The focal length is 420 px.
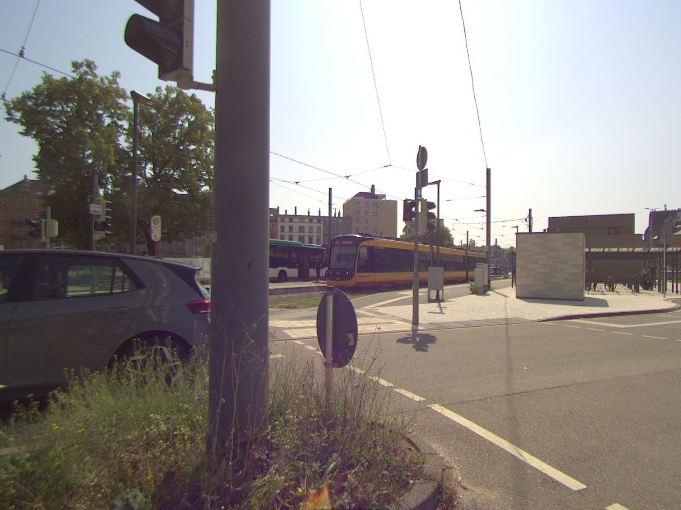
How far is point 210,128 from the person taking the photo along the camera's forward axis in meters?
2.52

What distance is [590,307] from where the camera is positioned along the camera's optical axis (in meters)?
13.3

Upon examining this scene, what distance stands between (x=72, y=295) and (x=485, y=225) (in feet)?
78.2

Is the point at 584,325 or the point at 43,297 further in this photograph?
the point at 584,325

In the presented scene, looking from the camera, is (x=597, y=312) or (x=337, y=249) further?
(x=337, y=249)

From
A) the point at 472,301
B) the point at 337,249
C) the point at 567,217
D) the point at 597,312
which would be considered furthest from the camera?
the point at 567,217

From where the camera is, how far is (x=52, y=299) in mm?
4215

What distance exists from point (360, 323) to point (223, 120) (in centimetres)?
851

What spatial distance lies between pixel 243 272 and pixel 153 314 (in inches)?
89.6

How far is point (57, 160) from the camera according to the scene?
146ft

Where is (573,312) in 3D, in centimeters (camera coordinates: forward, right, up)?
(1236, 702, -167)

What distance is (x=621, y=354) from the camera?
6.73 m

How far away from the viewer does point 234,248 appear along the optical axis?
2.42m

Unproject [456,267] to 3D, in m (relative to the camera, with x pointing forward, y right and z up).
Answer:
(42.15, 11.83, -1.25)

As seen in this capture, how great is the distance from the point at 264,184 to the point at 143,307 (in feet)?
8.09

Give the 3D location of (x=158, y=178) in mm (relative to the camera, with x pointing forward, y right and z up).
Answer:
(47588, -20246, 8208)

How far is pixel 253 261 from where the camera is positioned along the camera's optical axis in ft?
8.13

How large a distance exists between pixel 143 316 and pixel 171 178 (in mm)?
43311

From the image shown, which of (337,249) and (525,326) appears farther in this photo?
(337,249)

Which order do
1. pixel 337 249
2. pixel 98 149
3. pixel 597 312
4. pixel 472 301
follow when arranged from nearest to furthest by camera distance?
1. pixel 597 312
2. pixel 472 301
3. pixel 337 249
4. pixel 98 149

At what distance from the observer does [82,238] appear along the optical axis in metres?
42.9

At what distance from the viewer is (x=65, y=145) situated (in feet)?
123

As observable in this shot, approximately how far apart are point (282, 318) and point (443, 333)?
4.09 meters
